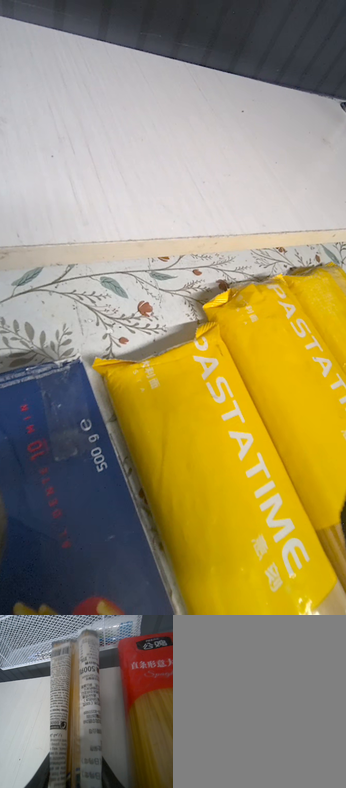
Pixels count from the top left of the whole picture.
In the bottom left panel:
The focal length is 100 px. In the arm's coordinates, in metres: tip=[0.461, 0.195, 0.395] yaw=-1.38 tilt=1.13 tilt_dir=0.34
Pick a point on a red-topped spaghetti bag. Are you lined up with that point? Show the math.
Red-topped spaghetti bag: pixel (165, 704)
Where the gripper would land, going straight down: (73, 754)
Offset right in the image ≈ 0.092 m
Offset up in the image ≈ 0.033 m
Image right, in the arm's axes = (cos(yaw), sin(yaw)) = (cos(-1.38), sin(-1.38)) = (0.190, -0.982)
Image up, in the arm's axes = (-sin(yaw), cos(yaw)) = (0.982, 0.190)
Move = offset right × image right + offset up × image up = 0.092 × (0.190, -0.982) + 0.033 × (0.982, 0.190) = (0.050, -0.084) m
Goal = tip + move = (0.461, 0.195) + (0.050, -0.084) = (0.511, 0.111) m
Length of the move = √(0.050² + (-0.084)²) = 0.098 m
Lined up (within 0.02 m)? 0.098 ≥ 0.02, so no
